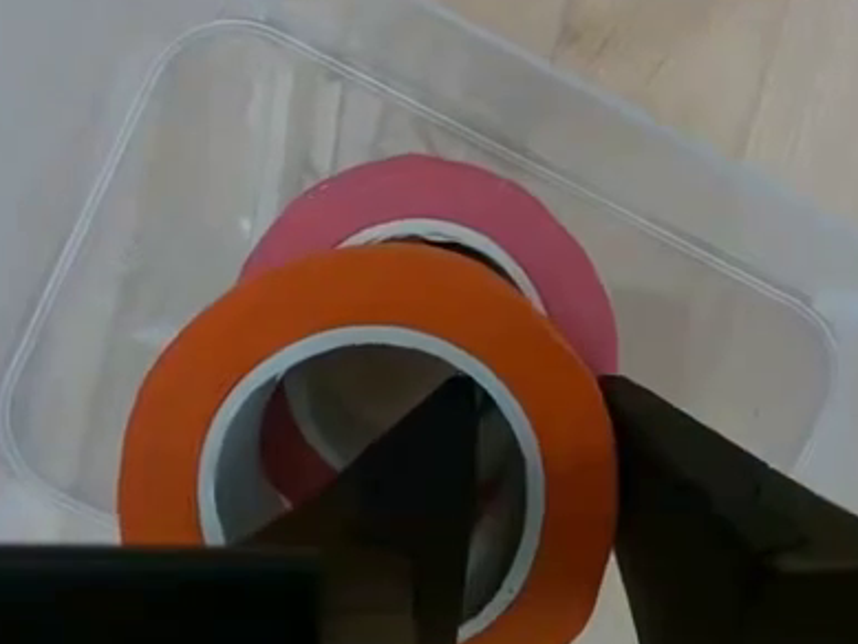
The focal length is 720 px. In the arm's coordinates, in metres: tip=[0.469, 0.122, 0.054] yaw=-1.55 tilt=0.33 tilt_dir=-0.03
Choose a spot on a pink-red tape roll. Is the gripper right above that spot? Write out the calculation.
Pink-red tape roll: pixel (515, 230)
Going straight down, the gripper lands at: (533, 407)
Error right in the picture ≈ -0.002 m
Error up in the picture ≈ 0.027 m
Picture right, in the arm's axes = (cos(yaw), sin(yaw)) = (cos(-1.55), sin(-1.55)) = (0.021, -1.000)
Picture up, in the arm's axes = (-sin(yaw), cos(yaw)) = (1.000, 0.021)
Move = error right × picture right + error up × picture up = -0.002 × (0.021, -1.000) + 0.027 × (1.000, 0.021) = (0.027, 0.003) m
Target = tip + move = (0.469, 0.122) + (0.027, 0.003) = (0.496, 0.125) m
Distance to move = √(0.027² + 0.003²) = 0.027 m
Lined up (within 0.02 m)? 0.027 ≥ 0.02, so no
